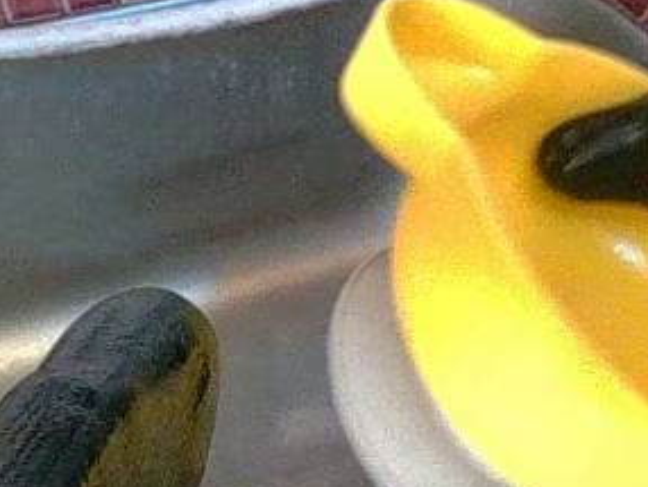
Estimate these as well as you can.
> How much depth separates point (436, 297) from point (46, 146)? Roughly is fine. Spell it out.
eighteen centimetres
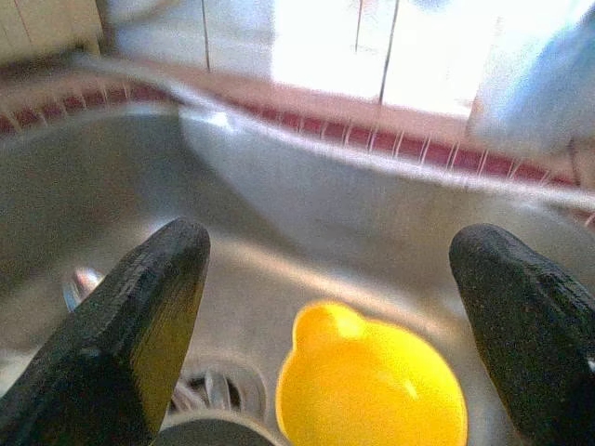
> How much depth separates point (520, 335) from point (187, 122)? Roughly is fine. Spell it out.
twenty-six centimetres
